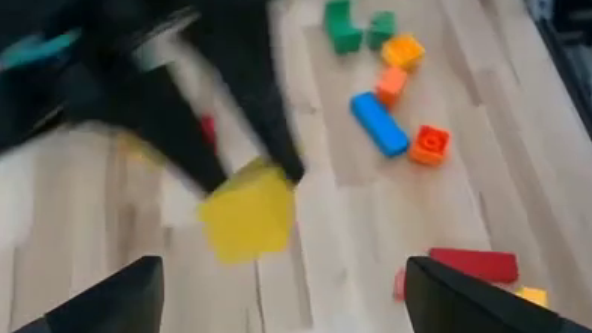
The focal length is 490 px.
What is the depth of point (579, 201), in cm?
47.7
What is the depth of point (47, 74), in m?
0.19
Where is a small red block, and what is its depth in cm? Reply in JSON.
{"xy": [487, 265], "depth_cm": 43.7}
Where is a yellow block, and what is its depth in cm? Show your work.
Position in the image: (404, 51)
Opposite edges: (390, 39), (416, 65)
Size in pixels = √((416 − 390)² + (65 − 39)²) = 37 px
Physical size ≈ 4.2 cm
Depth = focal length × physical size ÷ size in pixels = 490 × 4.2 ÷ 37 = 55.6 cm
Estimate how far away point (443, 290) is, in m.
0.09
